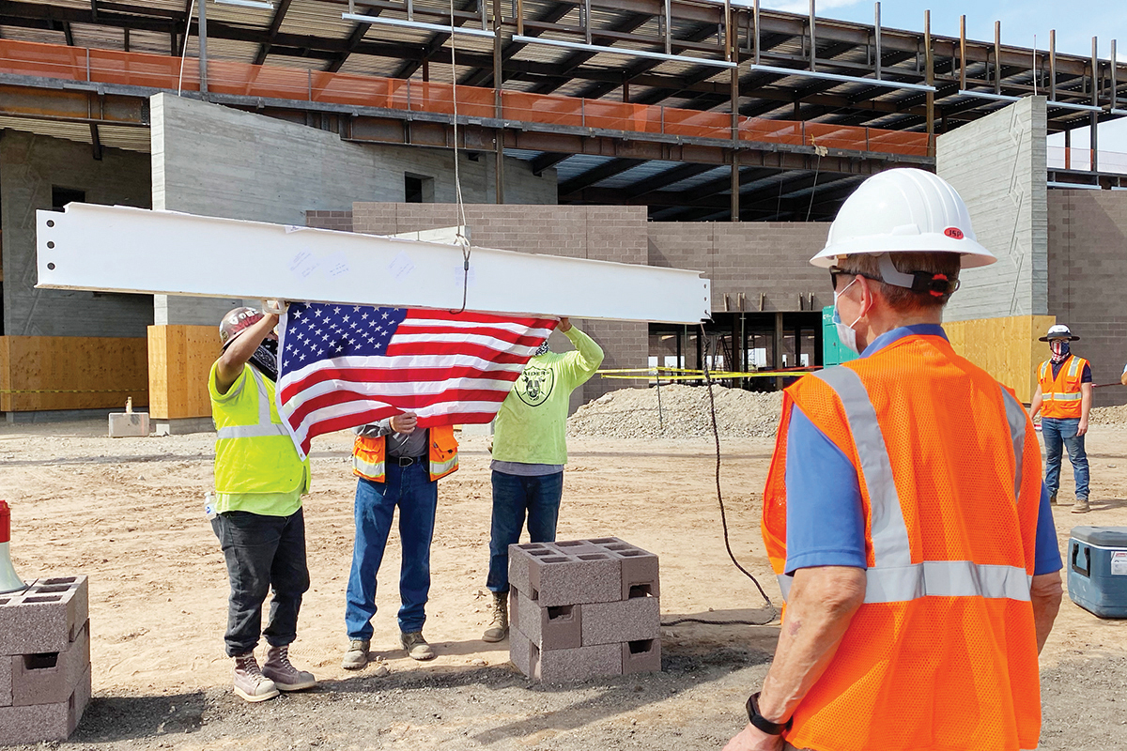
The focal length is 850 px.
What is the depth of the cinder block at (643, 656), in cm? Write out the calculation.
Edge pixels: (621, 656), (660, 656)
Actual span ≈ 23.5 cm
Span in pixels = 660 − 621 = 39 px
Distance from the camera = focal length × actual span / span in pixels = 850 × 23.5 / 39 = 512.2 cm
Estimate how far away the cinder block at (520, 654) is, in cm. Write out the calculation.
Edge pixels: (511, 626), (530, 677)
Actual span ≈ 32.9 cm
Span in pixels = √((530 − 511)² + (677 − 626)²) = 54 px
Distance from the camera = focal length × actual span / span in pixels = 850 × 32.9 / 54 = 517.9 cm
